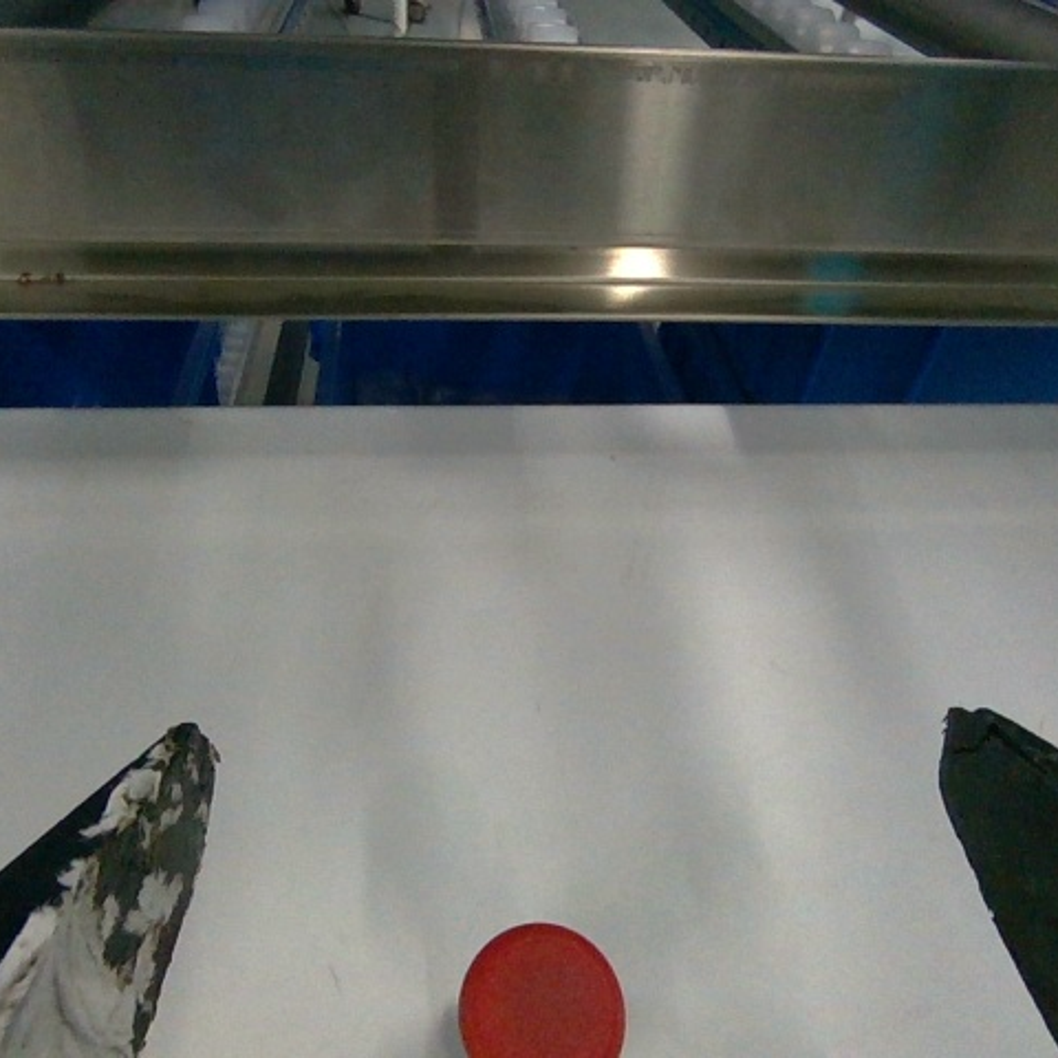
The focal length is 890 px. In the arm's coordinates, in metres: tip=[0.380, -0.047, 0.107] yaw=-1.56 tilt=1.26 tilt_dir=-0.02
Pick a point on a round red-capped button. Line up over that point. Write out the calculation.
Round red-capped button: pixel (541, 992)
Spot straight below the gripper: (509, 1026)
Offset right in the image ≈ 0.007 m
Offset up in the image ≈ 0.007 m
Image right, in the arm's axes = (cos(yaw), sin(yaw)) = (cos(-1.56), sin(-1.56)) = (0.011, -1.000)
Image up, in the arm's axes = (-sin(yaw), cos(yaw)) = (1.000, 0.011)
Move = offset right × image right + offset up × image up = 0.007 × (0.011, -1.000) + 0.007 × (1.000, 0.011) = (0.007, -0.007) m
Target = tip + move = (0.380, -0.047) + (0.007, -0.007) = (0.387, -0.054) m
Length of the move = √(0.007² + (-0.007)²) = 0.010 m
Already lined up (within 0.02 m)? 0.010 < 0.02, so yes
